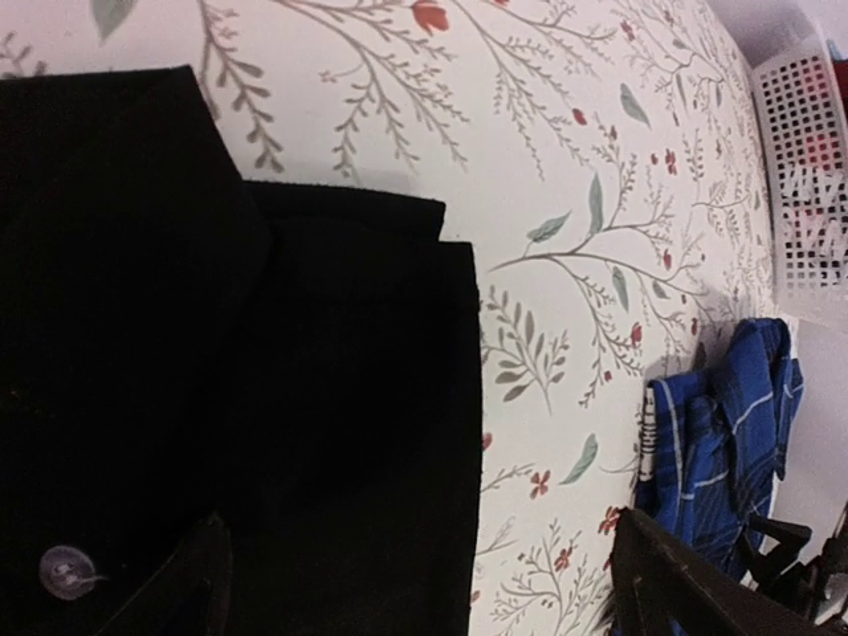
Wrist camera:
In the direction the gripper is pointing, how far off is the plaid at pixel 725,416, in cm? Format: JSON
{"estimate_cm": 10.2}
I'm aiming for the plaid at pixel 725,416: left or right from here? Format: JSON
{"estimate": "right"}
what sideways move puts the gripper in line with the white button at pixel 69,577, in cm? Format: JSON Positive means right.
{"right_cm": -8.3}
